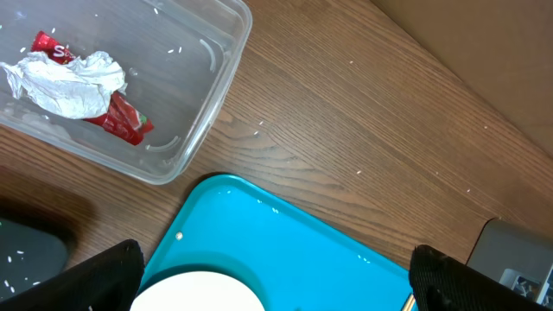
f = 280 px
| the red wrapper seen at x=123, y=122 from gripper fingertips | 268 millimetres. |
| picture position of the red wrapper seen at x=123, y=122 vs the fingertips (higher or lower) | Higher. |
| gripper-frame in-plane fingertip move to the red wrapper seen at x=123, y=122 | 163 millimetres left, 26 millimetres down. |
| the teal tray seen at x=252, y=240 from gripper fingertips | 288 millimetres. |
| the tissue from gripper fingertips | 275 millimetres. |
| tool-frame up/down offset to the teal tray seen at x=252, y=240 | 191 millimetres down. |
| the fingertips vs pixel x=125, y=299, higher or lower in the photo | Higher. |
